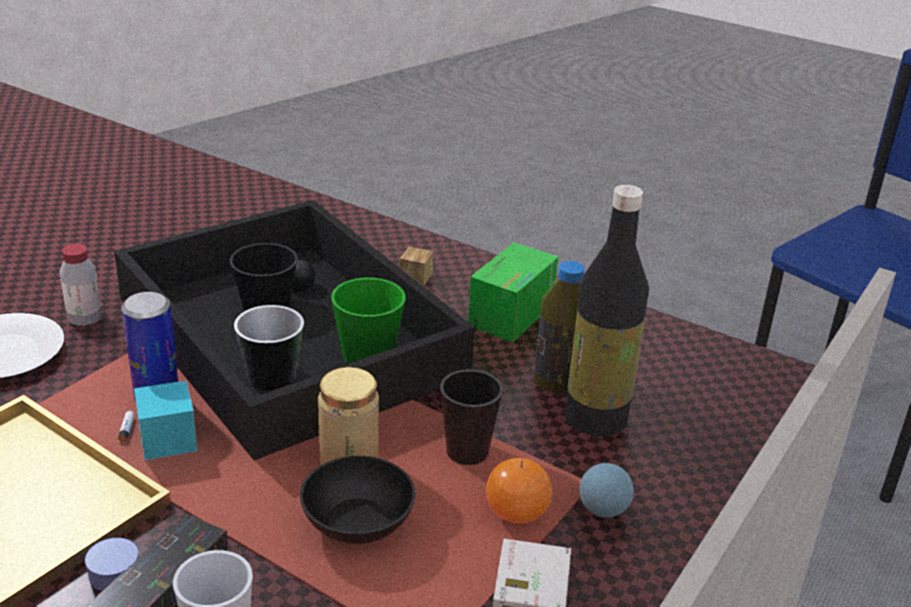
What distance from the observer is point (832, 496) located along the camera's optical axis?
243.4cm

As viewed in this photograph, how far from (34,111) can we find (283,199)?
0.60 metres

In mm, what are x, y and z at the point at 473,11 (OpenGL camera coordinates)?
(77, 1284, -4789)

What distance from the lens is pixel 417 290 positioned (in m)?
1.39

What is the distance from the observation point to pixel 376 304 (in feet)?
4.57

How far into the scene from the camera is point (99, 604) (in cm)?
97.8

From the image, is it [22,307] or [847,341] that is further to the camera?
[22,307]

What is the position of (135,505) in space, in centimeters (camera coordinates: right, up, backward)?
(-33.6, -21.1, -114.0)

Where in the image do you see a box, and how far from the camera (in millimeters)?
(511, 291), 1401 millimeters

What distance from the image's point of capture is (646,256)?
3.34 m

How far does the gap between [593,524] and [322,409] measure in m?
0.31

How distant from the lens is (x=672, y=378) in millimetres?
1384

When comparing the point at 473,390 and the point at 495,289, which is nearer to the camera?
the point at 473,390

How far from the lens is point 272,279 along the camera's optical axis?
1405 mm

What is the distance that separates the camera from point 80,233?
163.5cm

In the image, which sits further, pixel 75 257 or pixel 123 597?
pixel 75 257

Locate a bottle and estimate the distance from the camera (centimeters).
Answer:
[609, 325], 119.7 centimeters

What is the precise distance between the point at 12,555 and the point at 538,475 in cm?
52.9

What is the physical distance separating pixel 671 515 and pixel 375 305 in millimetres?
461
